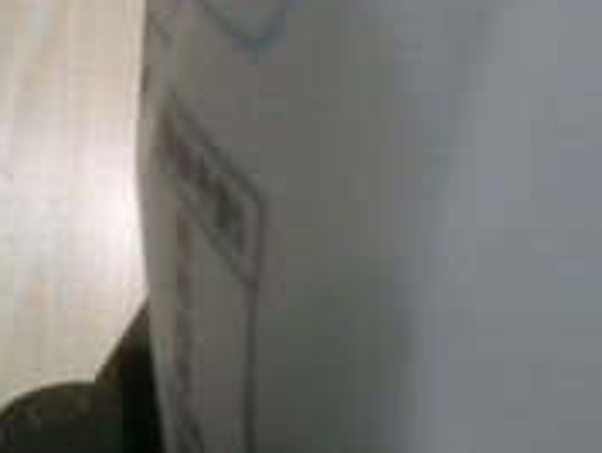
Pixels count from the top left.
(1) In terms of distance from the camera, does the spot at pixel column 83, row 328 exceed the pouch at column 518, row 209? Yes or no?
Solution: yes
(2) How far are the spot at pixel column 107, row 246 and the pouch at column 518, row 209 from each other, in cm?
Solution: ~22.5 centimeters
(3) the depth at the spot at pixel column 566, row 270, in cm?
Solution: ~4.9 centimeters
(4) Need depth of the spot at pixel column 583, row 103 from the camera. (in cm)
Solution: ~4.7 centimeters
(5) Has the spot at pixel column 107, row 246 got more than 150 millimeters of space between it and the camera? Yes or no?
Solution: yes
